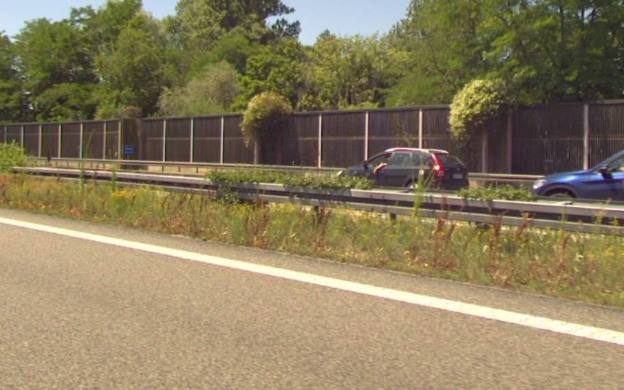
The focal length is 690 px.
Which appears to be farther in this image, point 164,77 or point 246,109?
point 164,77

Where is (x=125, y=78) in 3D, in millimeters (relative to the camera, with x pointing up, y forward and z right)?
(10325, 63055, -16850)

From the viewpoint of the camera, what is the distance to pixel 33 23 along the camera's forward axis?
252 feet

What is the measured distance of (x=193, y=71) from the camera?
6998 cm

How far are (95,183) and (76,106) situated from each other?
53.6 meters

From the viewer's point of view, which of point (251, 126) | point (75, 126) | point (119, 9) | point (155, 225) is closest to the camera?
point (155, 225)

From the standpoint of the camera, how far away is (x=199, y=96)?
2147 inches

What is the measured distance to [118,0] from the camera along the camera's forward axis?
69.3m

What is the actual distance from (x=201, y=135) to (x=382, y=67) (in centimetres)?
1311

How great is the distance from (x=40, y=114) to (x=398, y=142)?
159 ft

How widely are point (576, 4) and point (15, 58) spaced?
203 ft

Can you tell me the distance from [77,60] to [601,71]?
2092 inches

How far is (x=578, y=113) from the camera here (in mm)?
28744

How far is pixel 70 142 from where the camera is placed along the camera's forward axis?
61301 mm

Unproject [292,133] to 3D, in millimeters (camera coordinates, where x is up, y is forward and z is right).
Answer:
(3728, 42048, -1160)

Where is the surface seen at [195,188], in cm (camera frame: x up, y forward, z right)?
(14, 1331, -219)

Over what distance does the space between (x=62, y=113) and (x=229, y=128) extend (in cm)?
2710

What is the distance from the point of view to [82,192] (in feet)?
53.2

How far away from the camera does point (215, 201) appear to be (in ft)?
42.1

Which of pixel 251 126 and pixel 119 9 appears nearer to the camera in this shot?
pixel 251 126

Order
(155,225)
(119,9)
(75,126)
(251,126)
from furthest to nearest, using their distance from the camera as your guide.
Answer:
(119,9), (75,126), (251,126), (155,225)

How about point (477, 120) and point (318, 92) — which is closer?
point (477, 120)

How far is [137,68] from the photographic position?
61534 millimetres
